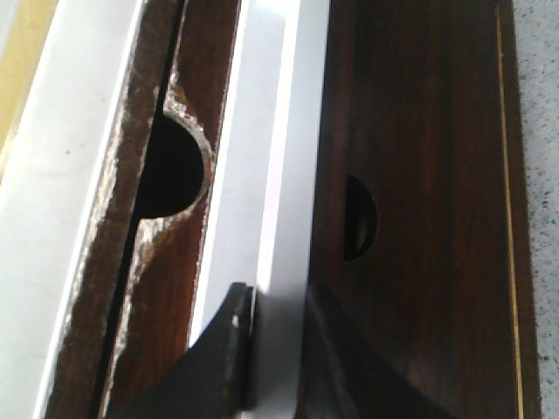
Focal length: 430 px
<question>Work out whether pixel x=5, y=180 or pixel x=377, y=140 is the more distant one.
Options: pixel x=5, y=180 | pixel x=377, y=140</question>
<answer>pixel x=377, y=140</answer>
<question>Estimate depth: pixel x=260, y=160.
Options: 8.2 centimetres | 14.5 centimetres</question>
<answer>14.5 centimetres</answer>
<question>Which one is more in the foreground, pixel x=349, y=371 or pixel x=184, y=196?
Options: pixel x=184, y=196 | pixel x=349, y=371</question>
<answer>pixel x=349, y=371</answer>
<question>Estimate the real-world distance between pixel x=118, y=36 and pixel x=184, y=196.
Options: 6.9 centimetres | 9.8 centimetres</question>
<answer>6.9 centimetres</answer>
<question>Would you say pixel x=118, y=36 is behind pixel x=527, y=362, depth-wise, from the camera's view?
Options: Yes | No</question>
<answer>No</answer>
<question>What distance is there between pixel x=377, y=140 and pixel x=260, y=160?
Options: 17.4 centimetres | 7.9 centimetres | 11.7 centimetres | 25.7 centimetres</question>
<answer>7.9 centimetres</answer>
